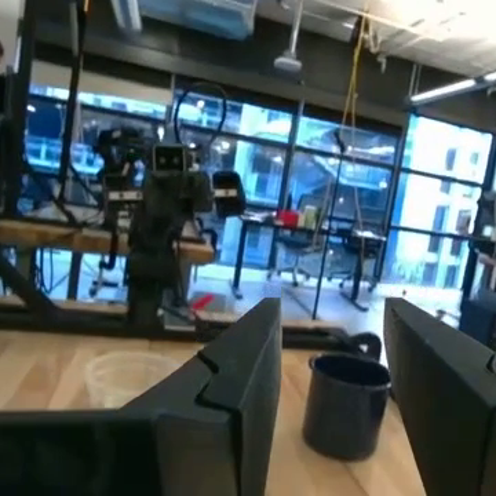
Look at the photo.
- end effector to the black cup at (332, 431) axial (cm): 28.4
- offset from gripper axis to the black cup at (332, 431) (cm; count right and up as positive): (2.3, -29.9)
